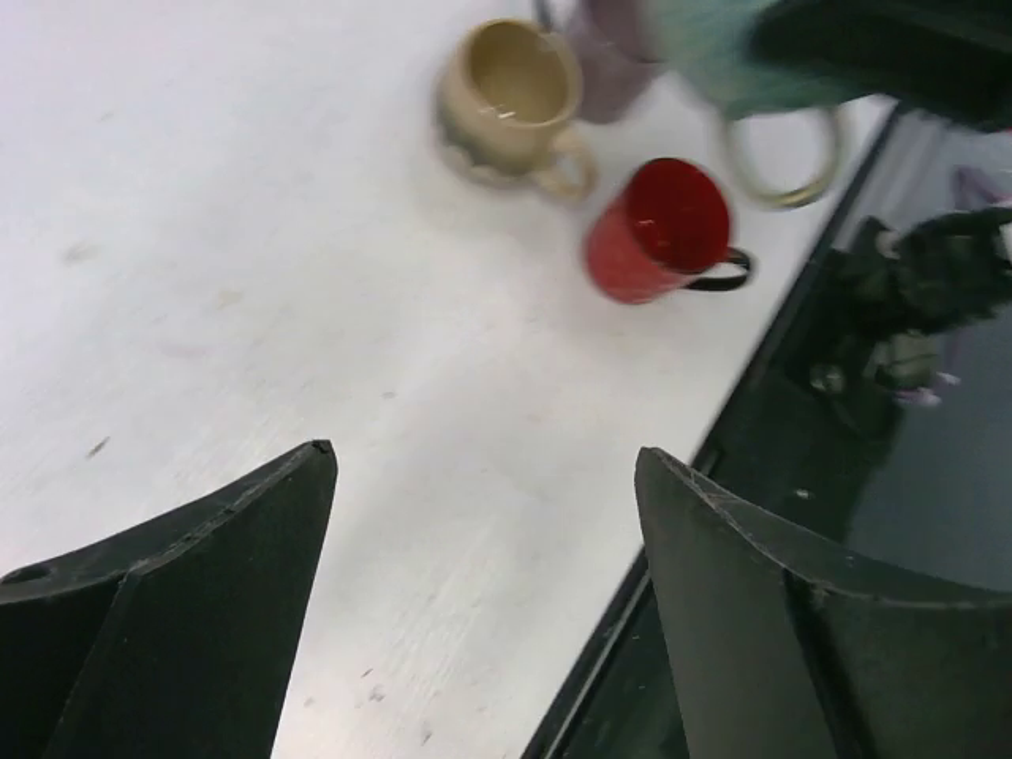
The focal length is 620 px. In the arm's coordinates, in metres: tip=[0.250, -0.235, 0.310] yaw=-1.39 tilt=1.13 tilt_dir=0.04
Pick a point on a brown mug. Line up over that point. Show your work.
Brown mug: at (511, 86)
Spot straight below the gripper: (379, 504)
Gap right in the image ≈ 0.079 m
Gap up in the image ≈ 0.314 m
Image right, in the arm's axes = (cos(yaw), sin(yaw)) = (cos(-1.39), sin(-1.39)) = (0.180, -0.984)
Image up, in the arm's axes = (-sin(yaw), cos(yaw)) = (0.984, 0.180)
Move = gap right × image right + gap up × image up = 0.079 × (0.180, -0.984) + 0.314 × (0.984, 0.180) = (0.323, -0.021) m
Target = tip + move = (0.250, -0.235) + (0.323, -0.021) = (0.573, -0.256) m
Length of the move = √(0.323² + (-0.021)²) = 0.324 m
Lined up before the move (within 0.02 m)? 0.324 ≥ 0.02, so no
